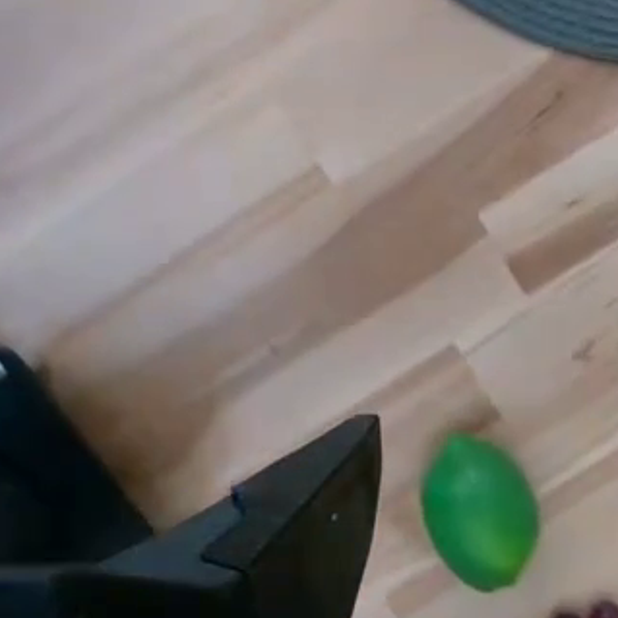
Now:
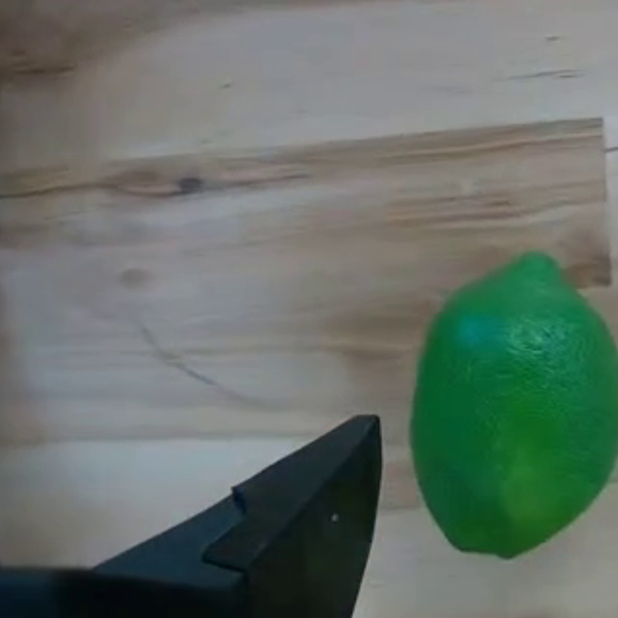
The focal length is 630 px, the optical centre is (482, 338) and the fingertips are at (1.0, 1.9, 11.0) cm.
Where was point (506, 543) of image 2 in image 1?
[504, 579]
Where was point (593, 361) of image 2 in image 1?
[501, 477]
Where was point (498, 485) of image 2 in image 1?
[484, 556]
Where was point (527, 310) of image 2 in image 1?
[460, 473]
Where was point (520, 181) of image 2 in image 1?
[433, 391]
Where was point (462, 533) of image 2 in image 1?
[484, 583]
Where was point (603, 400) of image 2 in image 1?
[515, 493]
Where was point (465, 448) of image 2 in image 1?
[465, 543]
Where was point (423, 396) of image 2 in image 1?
[433, 527]
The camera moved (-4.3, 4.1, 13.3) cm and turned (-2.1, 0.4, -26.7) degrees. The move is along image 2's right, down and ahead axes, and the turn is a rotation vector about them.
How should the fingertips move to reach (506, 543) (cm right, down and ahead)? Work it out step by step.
Match in image 1: (504, 579)
Lens distortion: small
With the camera's turn undone = (504, 579) rotated by (2.1, -0.4, 26.7) degrees = (396, 537)
Parallax in x = 396 - 506 = -110 px
Pixels from centre = 396 - 482 = -86 px
Depth = (focal length * move right - pixels from centre * move ahead) / parallax = (630 * (-4.3) - (-86) * 13.3) / (-110) = (-2709 - (-1143.8)) / (-110) = -1565.2 / (-110) = 14.2 cm
Right of the camera = (x - centre x) * depth / focal length = (506 - 482) * 14.2 / 630 = 0.5 cm
Down from the camera = (y - centre y) * depth / focal length = (543 - 338) * 14.2 / 630 = 4.6 cm
Offset = (right, down, depth) - fingertips = (0.5, 4.6, 14.2) - (1.0, 1.9, 11.0) = (-0.5, 2.7, 3.2) cm
Would closing now pinch that exact spot? no
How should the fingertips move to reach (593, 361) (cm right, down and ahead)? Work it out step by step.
Match in image 1: (501, 477)
Lens distortion: small
With the camera's turn undone = (501, 477) rotated by (2.1, -0.4, 26.7) degrees = (438, 447)
Parallax in x = 438 - 593 = -155 px
Pixels from centre = 438 - 482 = -44 px
Depth = (focal length * move right - pixels from centre * move ahead) / parallax = (630 * (-4.3) - (-44) * 13.3) / (-155) = (-2709 - (-585.2)) / (-155) = -2123.8 / (-155) = 13.7 cm
Right of the camera = (x - centre x) * depth / focal length = (593 - 482) * 13.7 / 630 = 2.4 cm
Down from the camera = (y - centre y) * depth / focal length = (361 - 338) * 13.7 / 630 = 0.5 cm
Offset = (right, down, depth) - fingertips = (2.4, 0.5, 13.7) - (1.0, 1.9, 11.0) = (1.4, -1.4, 2.7) cm
Would closing now pinch that exact spot? no
